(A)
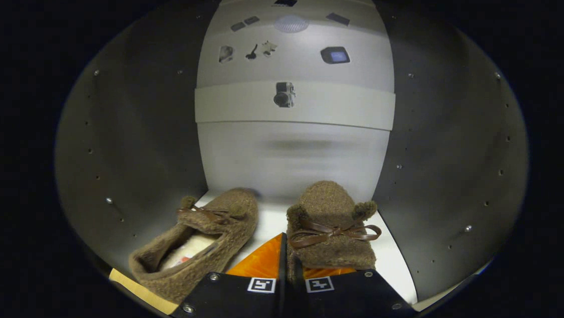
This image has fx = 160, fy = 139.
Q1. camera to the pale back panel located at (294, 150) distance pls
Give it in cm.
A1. 26.8

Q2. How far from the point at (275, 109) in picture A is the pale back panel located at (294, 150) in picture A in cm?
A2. 8.2

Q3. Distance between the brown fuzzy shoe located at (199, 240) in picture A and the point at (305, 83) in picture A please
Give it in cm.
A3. 28.4

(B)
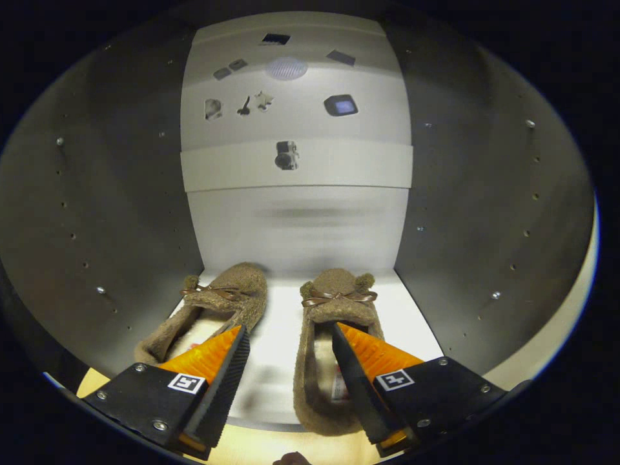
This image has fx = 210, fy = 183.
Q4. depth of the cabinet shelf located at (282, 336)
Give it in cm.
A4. 21.9

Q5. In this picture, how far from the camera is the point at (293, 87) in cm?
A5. 23.2

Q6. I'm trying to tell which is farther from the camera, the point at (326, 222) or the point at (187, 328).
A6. point at (326, 222)

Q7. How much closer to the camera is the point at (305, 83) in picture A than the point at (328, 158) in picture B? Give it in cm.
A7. 4.9

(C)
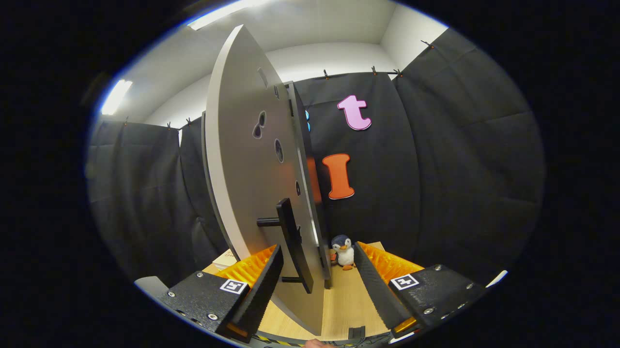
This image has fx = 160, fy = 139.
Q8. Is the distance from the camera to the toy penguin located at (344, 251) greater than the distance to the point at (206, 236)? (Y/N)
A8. N

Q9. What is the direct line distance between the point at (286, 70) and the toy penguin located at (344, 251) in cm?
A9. 131.1

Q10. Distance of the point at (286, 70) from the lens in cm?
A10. 85.0

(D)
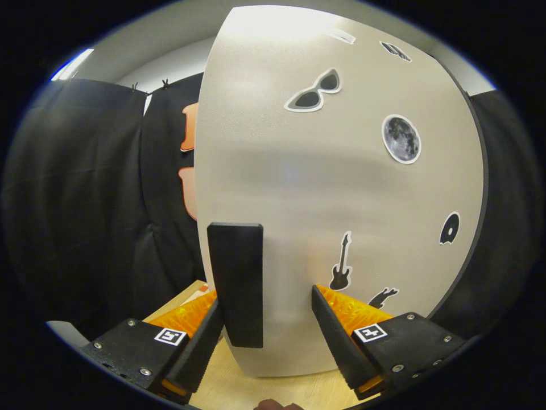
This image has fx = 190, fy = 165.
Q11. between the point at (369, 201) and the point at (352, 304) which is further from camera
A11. point at (369, 201)

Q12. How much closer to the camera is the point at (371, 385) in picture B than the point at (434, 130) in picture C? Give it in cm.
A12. 57.9

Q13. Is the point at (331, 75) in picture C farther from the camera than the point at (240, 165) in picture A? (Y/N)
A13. Y

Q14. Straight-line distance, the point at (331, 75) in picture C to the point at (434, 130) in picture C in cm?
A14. 70.9

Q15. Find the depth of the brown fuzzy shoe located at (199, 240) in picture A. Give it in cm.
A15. 14.9

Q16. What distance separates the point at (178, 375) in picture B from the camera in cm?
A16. 5.6

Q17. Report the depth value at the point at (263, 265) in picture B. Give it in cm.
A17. 34.6

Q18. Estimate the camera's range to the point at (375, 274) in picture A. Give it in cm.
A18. 5.3

